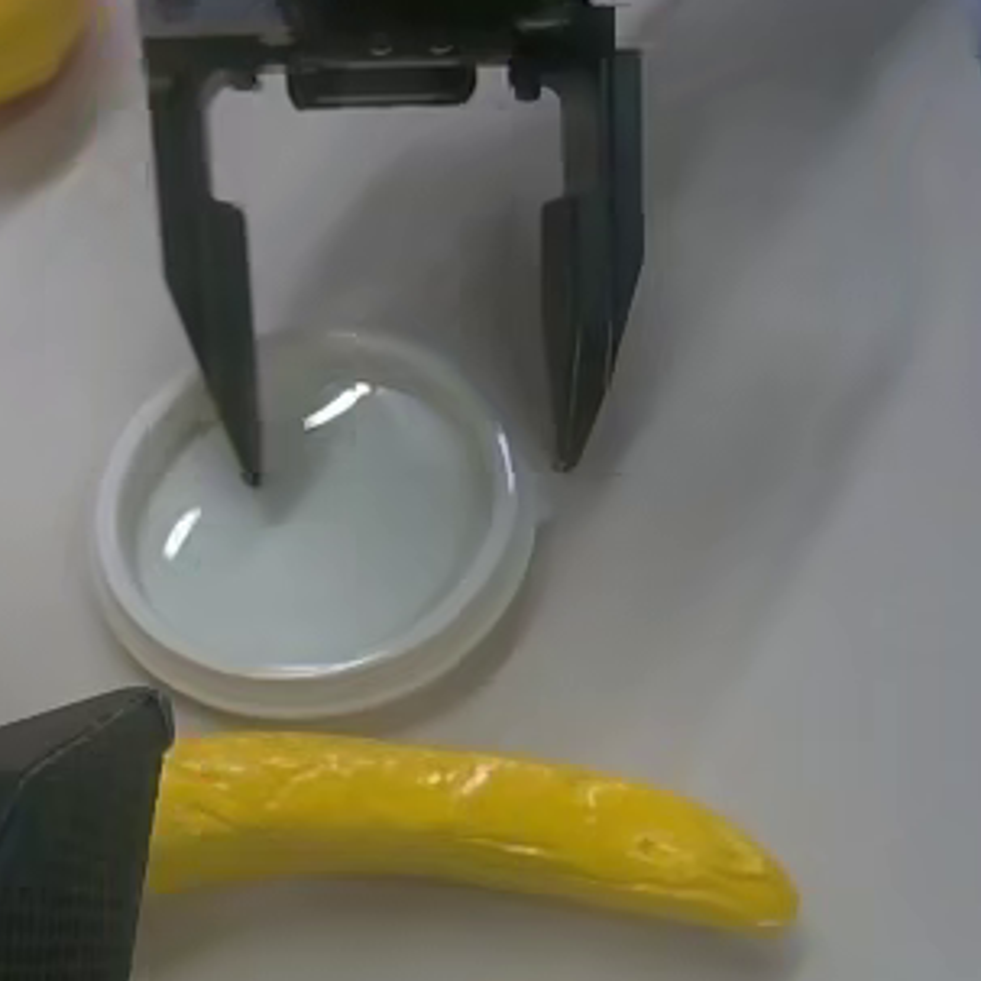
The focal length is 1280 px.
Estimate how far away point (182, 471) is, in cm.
26.3
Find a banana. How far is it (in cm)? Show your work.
Pixel: (461, 823)
Edges: (473, 885), (482, 753)
Span in the image = √((482 - 473)² + (885 - 753)²) = 132 px
Actual span ≈ 2.1 cm
Depth = focal length × actual span / span in the image = 1280 × 2.1 / 132 = 20.4 cm
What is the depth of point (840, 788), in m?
0.219
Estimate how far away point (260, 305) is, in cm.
28.4
